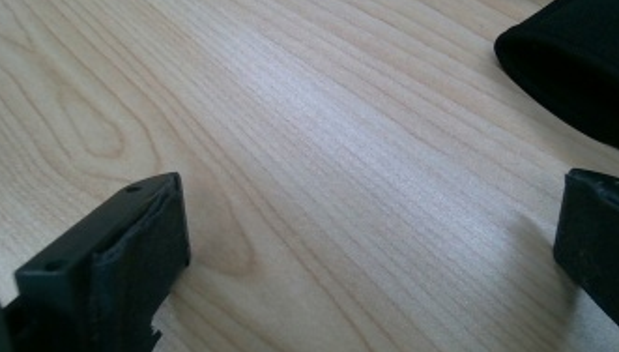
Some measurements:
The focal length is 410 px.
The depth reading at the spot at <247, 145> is 11.2 cm.
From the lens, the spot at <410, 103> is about 11.5 cm away.
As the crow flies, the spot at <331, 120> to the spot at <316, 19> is 4.0 cm.
